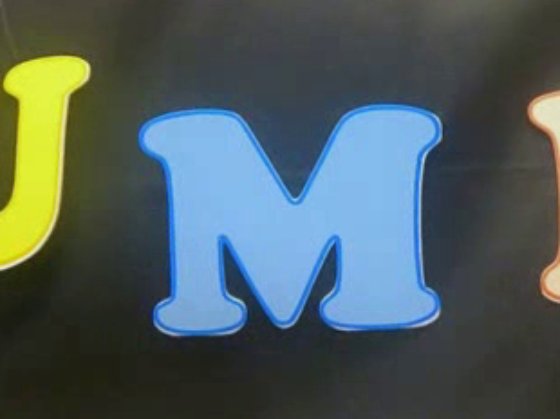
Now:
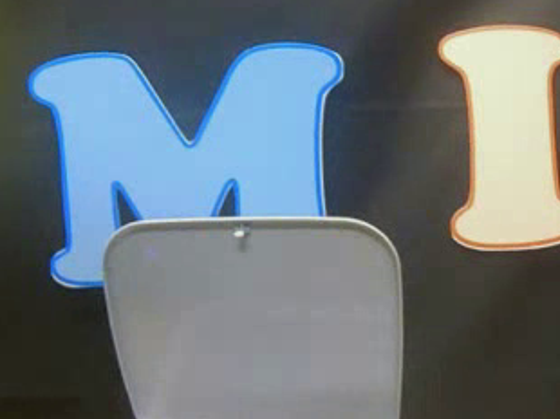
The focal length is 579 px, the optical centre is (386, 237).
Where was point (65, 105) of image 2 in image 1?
[176, 160]
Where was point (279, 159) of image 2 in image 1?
[381, 219]
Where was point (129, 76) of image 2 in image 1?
[238, 133]
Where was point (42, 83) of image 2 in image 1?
[152, 137]
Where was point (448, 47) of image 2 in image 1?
[538, 109]
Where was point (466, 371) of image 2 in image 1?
[553, 418]
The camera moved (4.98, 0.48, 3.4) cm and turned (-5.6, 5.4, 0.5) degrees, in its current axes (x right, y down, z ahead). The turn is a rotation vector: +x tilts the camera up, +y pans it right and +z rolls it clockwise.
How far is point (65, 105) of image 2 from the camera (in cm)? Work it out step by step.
In image 1: (176, 160)
Lens distortion: too large to triangulate
Depth ≈ 55.0 cm
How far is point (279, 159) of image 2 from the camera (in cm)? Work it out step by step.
In image 1: (381, 219)
Lens distortion: too large to triangulate
Depth ≈ 60.8 cm
